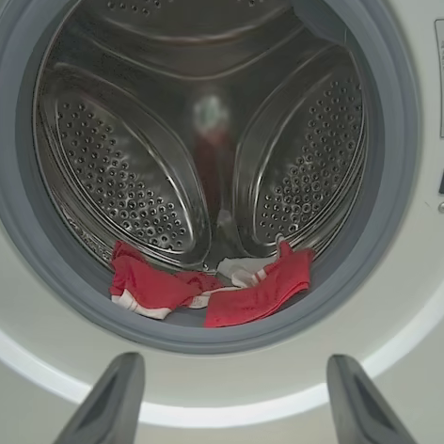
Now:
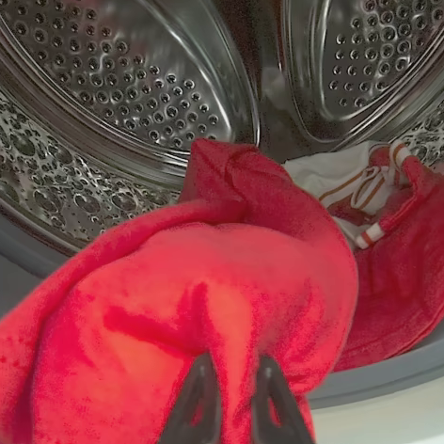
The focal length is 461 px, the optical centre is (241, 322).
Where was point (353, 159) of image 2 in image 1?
[266, 266]
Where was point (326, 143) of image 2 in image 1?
[253, 255]
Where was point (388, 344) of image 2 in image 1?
[258, 314]
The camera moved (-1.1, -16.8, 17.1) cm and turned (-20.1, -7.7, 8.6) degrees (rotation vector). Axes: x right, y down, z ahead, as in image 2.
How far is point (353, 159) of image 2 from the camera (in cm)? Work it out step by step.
Match in image 1: (266, 266)
Lens distortion: small
Without the rotation = (266, 266) rotated by (20.1, 7.7, -8.6) degrees = (313, 76)
Shift in y = 76 − 159 = -83 px
Pixels from centre = 76 − 322 = -246 px
Depth = (focal length × move down − pixels from centre × move ahead) ÷ shift = (461 × (-16.8) − (-246) × 17.1) ÷ (-83) = (-7744.8 − (-4206.6)) ÷ (-83) = -3538.2 ÷ (-83) = 42.6 cm
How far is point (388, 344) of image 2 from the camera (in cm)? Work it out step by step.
Match in image 1: (258, 314)
Lens distortion: small
Without the rotation = (258, 314) rotated by (20.1, 7.7, -8.6) degrees = (310, 135)
Shift in y = 135 − 344 = -209 px
Pixels from centre = 135 − 322 = -187 px
Depth = (focal length × move down − pixels from centre × move ahead) ÷ shift = (461 × (-16.8) − (-187) × 17.1) ÷ (-209) = (-7744.8 − (-3197.7)) ÷ (-209) = -4547.1 ÷ (-209) = 21.8 cm
